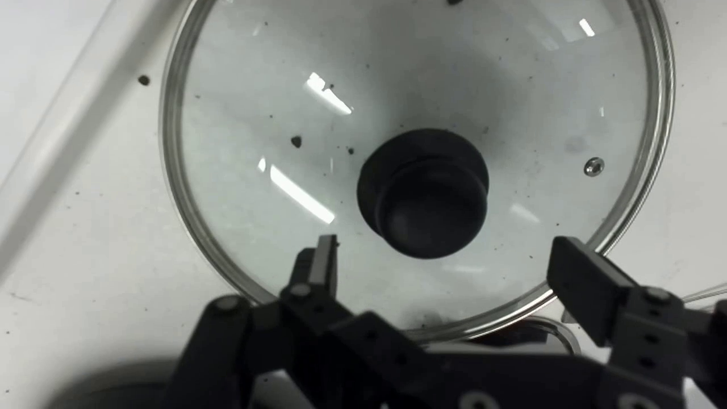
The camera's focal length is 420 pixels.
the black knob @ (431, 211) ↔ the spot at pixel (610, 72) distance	12 centimeters.
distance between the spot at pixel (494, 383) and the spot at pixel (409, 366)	2 centimeters.
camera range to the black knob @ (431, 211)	17 centimeters.
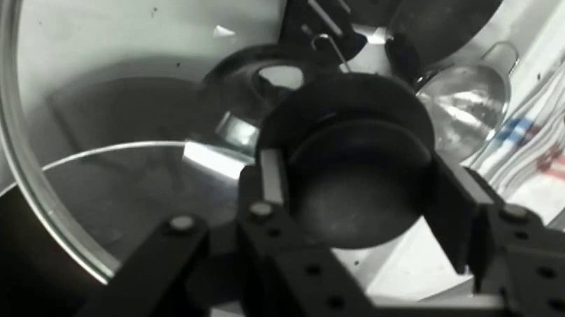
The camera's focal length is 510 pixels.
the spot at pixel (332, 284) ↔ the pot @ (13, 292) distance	39 centimeters.
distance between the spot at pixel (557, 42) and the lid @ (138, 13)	33 centimeters.
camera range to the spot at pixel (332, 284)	10 centimeters.
